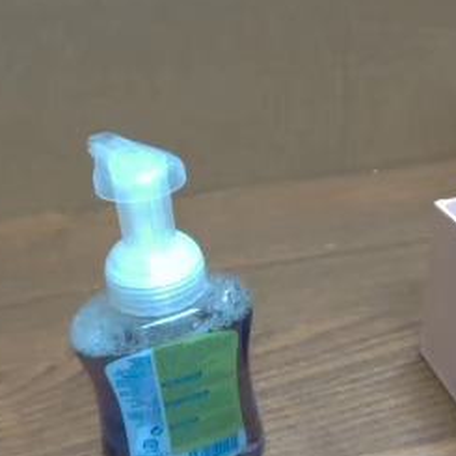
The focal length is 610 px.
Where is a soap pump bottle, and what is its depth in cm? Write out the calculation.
Position in the image: (159, 330)
Endpoints: (73, 321), (251, 307)
Span in pixels = √((251 − 73)² + (321 − 307)²) = 179 px
Physical span ≈ 7.8 cm
Distance = focal length × physical span / span in pixels = 610 × 7.8 / 179 = 26.6 cm
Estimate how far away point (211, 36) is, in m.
0.552
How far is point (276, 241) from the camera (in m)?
0.522
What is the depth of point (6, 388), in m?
0.380
